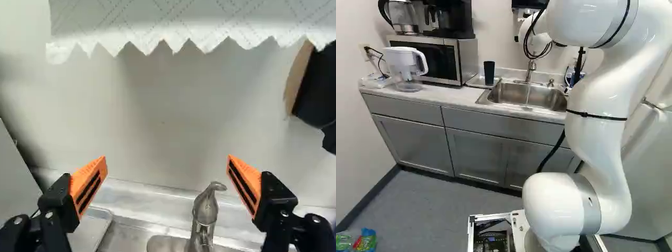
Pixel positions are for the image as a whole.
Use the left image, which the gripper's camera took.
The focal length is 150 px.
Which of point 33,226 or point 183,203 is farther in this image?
point 183,203

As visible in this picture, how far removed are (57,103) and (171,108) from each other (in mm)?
294

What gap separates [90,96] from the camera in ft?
1.159

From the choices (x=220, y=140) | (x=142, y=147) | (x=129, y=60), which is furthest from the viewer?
(x=142, y=147)

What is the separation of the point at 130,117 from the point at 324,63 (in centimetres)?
35.4

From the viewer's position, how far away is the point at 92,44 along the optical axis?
111 mm

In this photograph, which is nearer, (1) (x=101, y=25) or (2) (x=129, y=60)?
(1) (x=101, y=25)

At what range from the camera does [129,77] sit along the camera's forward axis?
0.315 m

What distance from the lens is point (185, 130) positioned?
1.145ft

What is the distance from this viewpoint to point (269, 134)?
31.9cm

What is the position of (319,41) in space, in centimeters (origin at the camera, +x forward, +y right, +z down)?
(8.8, 9.0, -5.0)

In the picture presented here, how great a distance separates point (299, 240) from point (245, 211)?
1.106 feet

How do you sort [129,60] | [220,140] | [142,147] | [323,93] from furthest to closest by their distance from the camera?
1. [142,147]
2. [220,140]
3. [129,60]
4. [323,93]

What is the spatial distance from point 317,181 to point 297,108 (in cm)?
20.8

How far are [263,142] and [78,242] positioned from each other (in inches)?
20.66

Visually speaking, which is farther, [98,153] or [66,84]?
[98,153]

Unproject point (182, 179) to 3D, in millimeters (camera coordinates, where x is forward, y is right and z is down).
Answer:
(419, 40, 146)

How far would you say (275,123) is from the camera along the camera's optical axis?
1.005 feet

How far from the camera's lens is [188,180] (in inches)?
16.48

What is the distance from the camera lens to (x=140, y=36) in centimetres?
10.4

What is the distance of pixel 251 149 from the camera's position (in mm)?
341

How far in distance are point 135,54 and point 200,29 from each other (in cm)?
22.4

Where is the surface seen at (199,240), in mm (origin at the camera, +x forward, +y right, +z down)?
(282, 58, 211)
